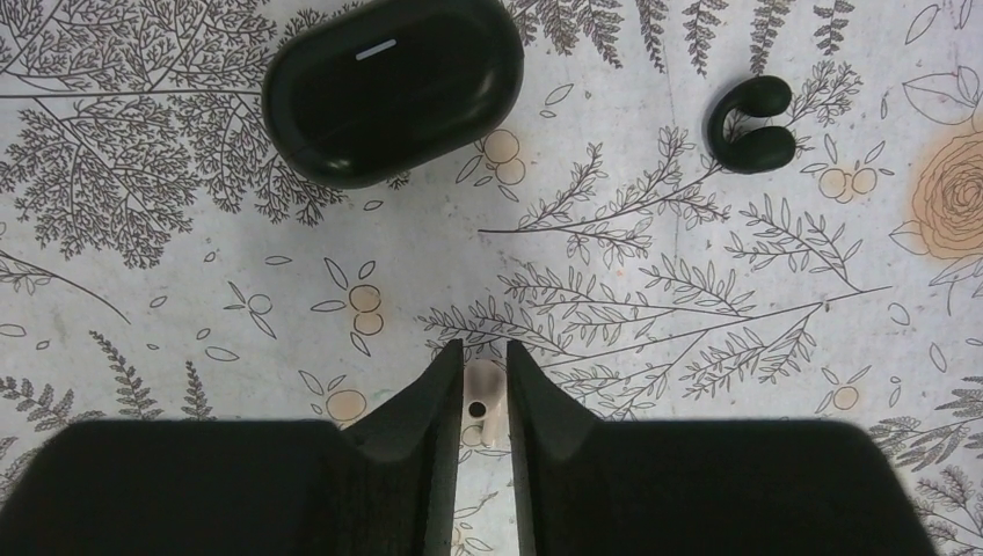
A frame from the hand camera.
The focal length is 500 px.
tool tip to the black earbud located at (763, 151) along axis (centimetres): 3.7
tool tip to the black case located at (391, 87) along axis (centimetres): 2.9
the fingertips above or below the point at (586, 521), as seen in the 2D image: above
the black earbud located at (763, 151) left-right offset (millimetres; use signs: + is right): 78
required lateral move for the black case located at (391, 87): left
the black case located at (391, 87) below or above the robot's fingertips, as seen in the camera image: above
